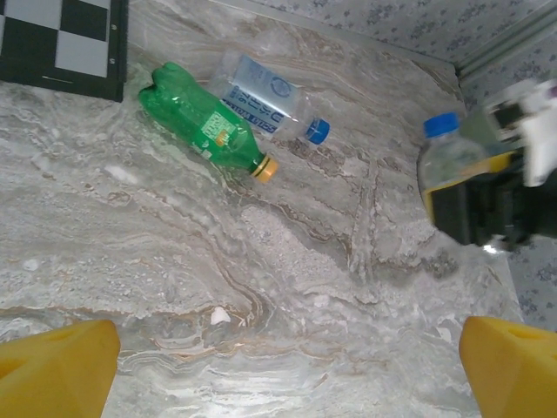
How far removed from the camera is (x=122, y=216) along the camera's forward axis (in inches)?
13.43

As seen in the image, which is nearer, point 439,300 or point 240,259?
point 240,259

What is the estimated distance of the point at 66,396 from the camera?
73 millimetres

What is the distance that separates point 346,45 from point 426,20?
6.89 inches

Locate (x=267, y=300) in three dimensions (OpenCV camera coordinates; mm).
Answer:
(-18, 105, 395)

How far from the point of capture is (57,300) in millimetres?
298

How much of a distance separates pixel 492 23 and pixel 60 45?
740 mm

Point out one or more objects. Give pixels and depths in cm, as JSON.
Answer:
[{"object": "green bottle", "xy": [200, 117], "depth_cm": 34.7}, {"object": "table", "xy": [261, 287], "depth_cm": 39.5}]

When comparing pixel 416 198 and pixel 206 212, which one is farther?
pixel 416 198

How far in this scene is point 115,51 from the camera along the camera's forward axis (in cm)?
33.7

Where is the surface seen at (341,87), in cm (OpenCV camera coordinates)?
(9.4, -19.5, 54.6)

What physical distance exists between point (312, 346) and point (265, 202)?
0.598ft

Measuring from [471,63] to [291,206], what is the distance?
614mm

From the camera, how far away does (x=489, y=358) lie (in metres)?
0.08

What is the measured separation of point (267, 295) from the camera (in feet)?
1.30

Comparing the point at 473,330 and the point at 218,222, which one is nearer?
the point at 473,330

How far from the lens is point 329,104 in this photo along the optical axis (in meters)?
0.52

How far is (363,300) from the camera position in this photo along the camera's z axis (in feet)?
1.52
